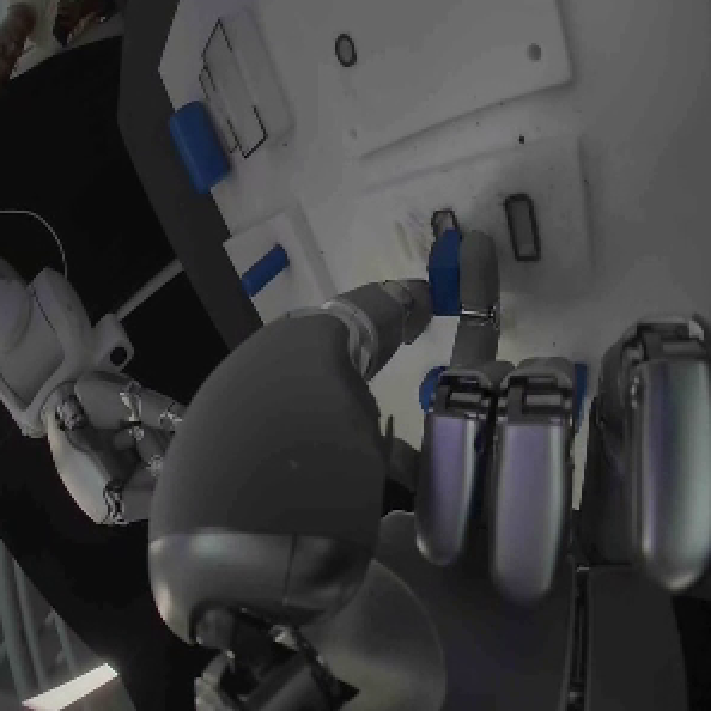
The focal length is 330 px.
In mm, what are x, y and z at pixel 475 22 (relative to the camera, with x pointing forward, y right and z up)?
(81, 37, 89)

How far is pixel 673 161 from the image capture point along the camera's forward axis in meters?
0.066

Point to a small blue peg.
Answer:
(444, 271)

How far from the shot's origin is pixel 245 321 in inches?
17.67

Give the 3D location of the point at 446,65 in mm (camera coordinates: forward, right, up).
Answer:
(96, 30, 84)

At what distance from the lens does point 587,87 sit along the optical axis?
0.245ft

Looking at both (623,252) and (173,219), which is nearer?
(623,252)

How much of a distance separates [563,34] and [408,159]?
8.2 cm

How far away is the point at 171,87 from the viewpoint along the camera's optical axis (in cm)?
24.0

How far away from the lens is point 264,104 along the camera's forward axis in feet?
0.524

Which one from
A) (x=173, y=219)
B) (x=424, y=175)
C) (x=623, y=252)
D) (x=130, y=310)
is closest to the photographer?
(x=623, y=252)

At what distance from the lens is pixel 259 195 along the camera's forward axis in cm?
23.7

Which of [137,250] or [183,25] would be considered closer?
[183,25]

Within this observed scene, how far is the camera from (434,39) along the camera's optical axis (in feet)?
0.304

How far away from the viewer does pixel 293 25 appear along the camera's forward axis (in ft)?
0.437

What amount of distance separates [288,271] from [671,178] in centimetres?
23.4

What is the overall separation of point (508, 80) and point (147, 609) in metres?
1.321

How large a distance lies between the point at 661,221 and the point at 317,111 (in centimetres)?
16.8
